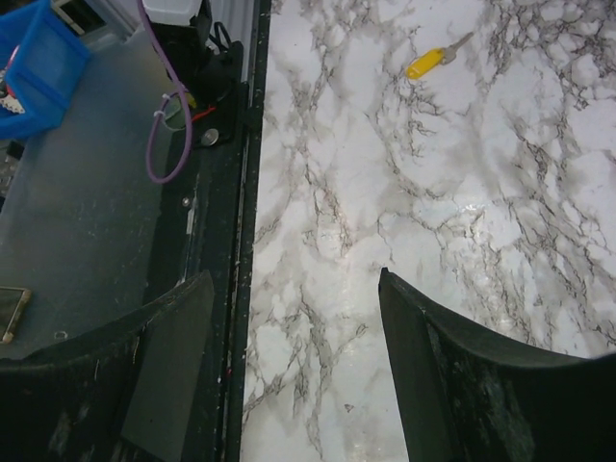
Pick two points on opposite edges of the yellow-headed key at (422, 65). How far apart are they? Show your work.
Actual span ~ 5.2 cm
Opposite edges: (407, 76), (444, 50)
Apparent span = sqrt((444 - 407)**2 + (76 - 50)**2) = 45 px
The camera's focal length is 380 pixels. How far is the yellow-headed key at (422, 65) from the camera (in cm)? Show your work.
Distance from the camera = focal length * actual span / apparent span = 380 * 5.2 / 45 = 43.9 cm
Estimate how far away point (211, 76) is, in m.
0.53
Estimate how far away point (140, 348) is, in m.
0.09
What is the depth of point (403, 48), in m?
0.47
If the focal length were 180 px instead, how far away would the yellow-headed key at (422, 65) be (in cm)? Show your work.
Distance from the camera = focal length * actual span / apparent span = 180 * 5.2 / 45 = 20.8 cm
